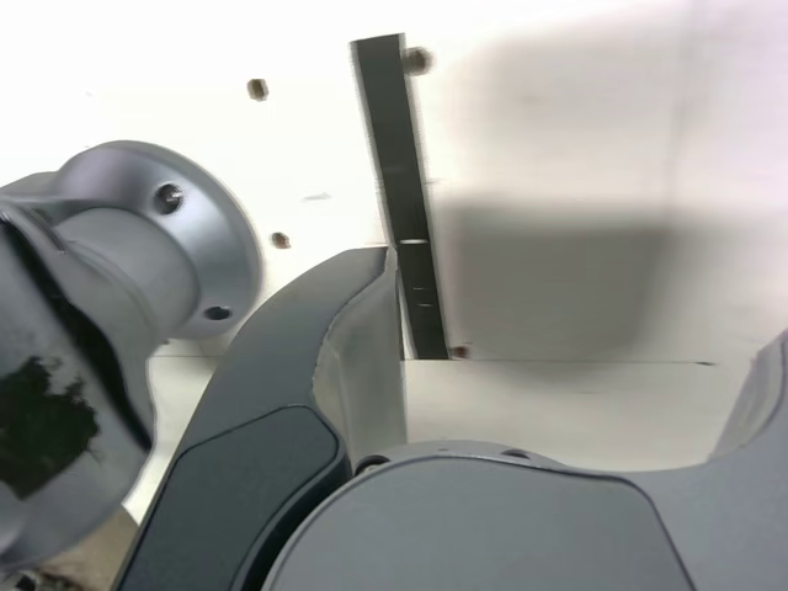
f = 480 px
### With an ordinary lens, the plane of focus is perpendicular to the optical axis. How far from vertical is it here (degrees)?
54

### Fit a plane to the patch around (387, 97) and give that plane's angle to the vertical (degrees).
90

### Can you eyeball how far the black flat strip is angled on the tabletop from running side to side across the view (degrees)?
79

